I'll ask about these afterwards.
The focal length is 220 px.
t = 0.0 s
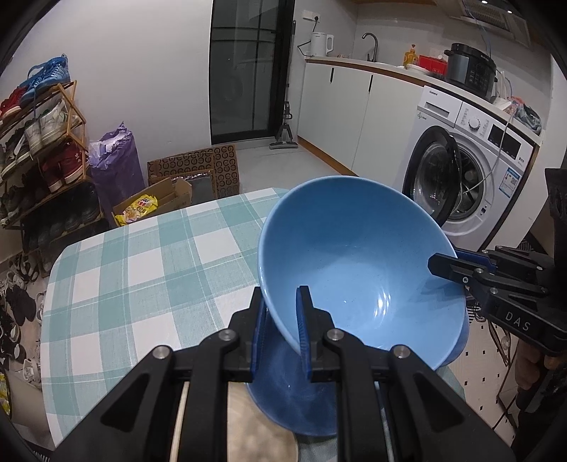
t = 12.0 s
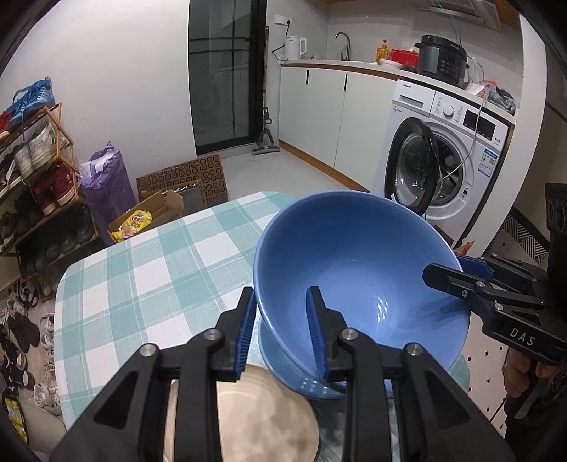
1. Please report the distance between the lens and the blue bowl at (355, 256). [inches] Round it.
About 8 in.
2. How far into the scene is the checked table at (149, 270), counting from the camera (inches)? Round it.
About 15 in.
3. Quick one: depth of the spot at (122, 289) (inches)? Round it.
About 14 in.
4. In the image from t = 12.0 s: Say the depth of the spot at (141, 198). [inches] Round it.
About 38 in.
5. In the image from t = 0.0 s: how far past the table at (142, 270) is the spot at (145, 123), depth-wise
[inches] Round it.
About 18 in.
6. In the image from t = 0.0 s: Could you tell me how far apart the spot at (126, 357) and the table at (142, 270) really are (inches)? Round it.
About 7 in.
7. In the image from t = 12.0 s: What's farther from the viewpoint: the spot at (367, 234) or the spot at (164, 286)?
The spot at (164, 286).
